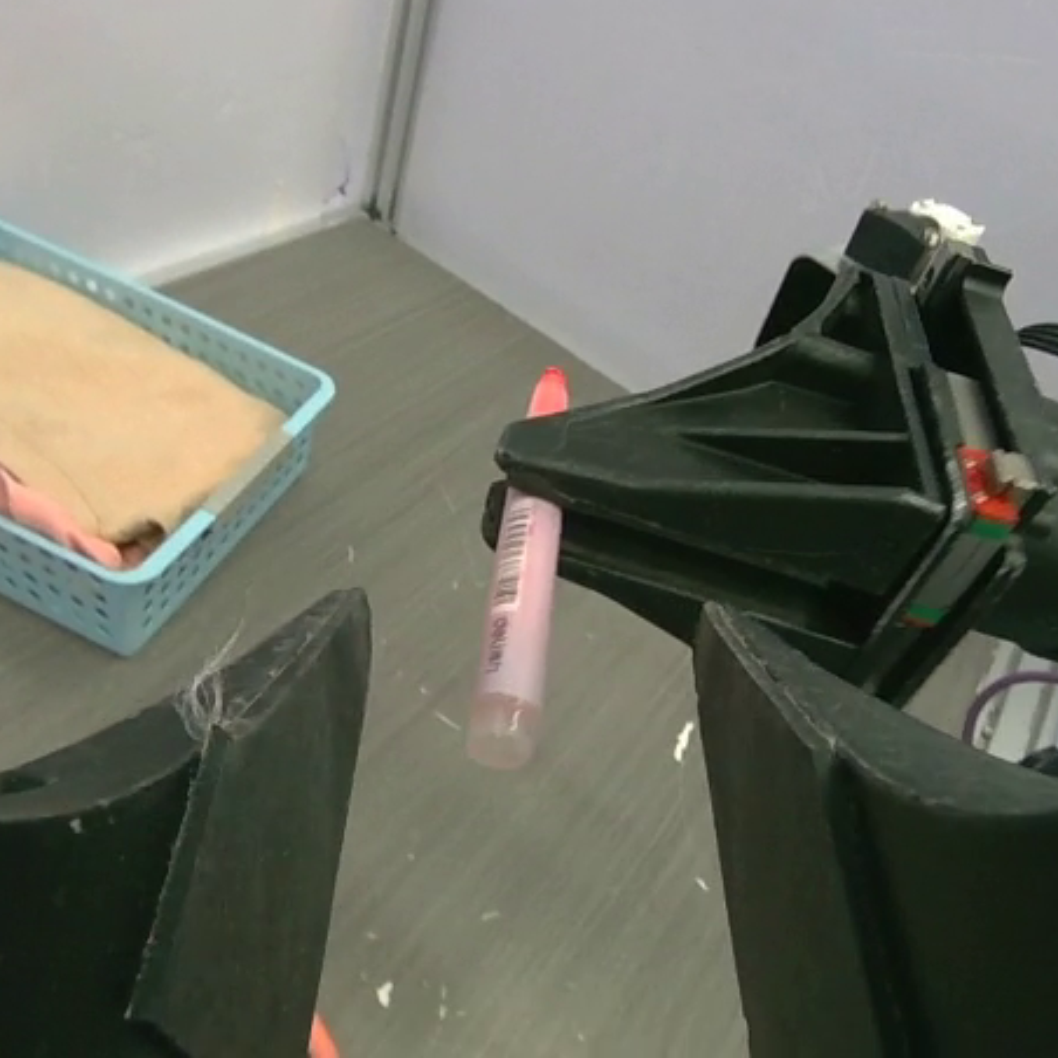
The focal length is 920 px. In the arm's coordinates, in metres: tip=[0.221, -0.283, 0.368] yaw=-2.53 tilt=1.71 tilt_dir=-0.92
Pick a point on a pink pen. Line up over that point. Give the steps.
Pink pen: at (518, 630)
Going straight down, the gripper lands at: (521, 608)
Offset right in the picture ≈ -0.001 m
Offset up in the picture ≈ -0.005 m
Picture right, in the arm's axes = (cos(yaw), sin(yaw)) = (cos(-2.53), sin(-2.53)) = (-0.819, -0.574)
Picture up, in the arm's axes = (-sin(yaw), cos(yaw)) = (0.574, -0.819)
Move = offset right × picture right + offset up × picture up = -0.001 × (-0.819, -0.574) + (-0.005) × (0.574, -0.819) = (-0.002, 0.005) m
Goal = tip + move = (0.221, -0.283) + (-0.002, 0.005) = (0.219, -0.278) m
Distance to move = √((-0.002)² + 0.005²) = 0.005 m
Lined up to begin with (within 0.02 m)? 0.005 < 0.02, so yes
